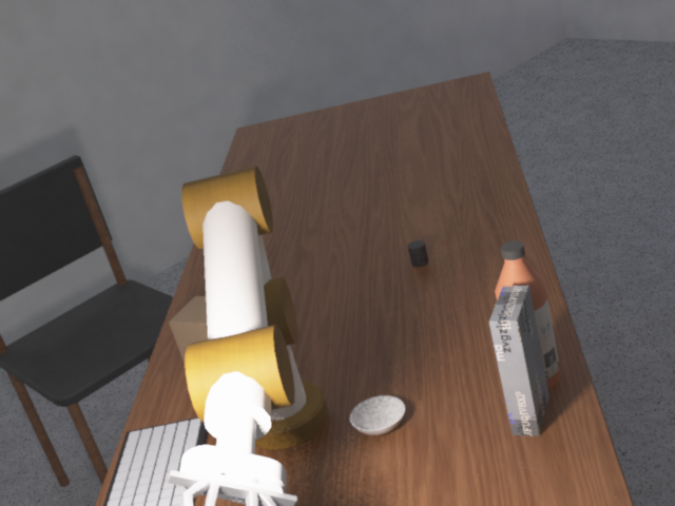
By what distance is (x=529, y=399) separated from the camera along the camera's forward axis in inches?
48.83

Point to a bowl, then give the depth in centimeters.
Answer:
[378,414], 138.3 centimeters

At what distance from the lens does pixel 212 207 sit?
130.1 centimetres

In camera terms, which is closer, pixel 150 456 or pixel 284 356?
pixel 284 356

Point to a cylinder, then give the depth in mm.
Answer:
(418, 253), 1734 mm

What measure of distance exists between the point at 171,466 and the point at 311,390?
0.22m

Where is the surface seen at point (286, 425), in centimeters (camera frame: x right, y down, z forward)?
(-7.1, 23.8, 136.2)

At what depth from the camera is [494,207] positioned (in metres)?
1.89

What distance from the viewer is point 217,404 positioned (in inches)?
41.36

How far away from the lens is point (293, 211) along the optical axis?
210.6 centimetres

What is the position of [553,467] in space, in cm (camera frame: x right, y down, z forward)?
(26.4, 26.3, 120.8)

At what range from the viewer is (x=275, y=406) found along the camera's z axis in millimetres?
1099

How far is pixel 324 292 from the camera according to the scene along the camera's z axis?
175.0 cm

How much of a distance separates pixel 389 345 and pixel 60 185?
139.7 centimetres

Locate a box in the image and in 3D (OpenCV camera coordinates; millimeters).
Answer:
[520,359], at (225, 132, 1215)

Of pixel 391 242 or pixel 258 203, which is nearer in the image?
pixel 258 203

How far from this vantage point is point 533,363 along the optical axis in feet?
4.11

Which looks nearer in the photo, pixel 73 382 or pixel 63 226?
pixel 73 382

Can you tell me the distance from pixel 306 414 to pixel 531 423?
12.27 inches

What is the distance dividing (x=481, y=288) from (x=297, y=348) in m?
0.32
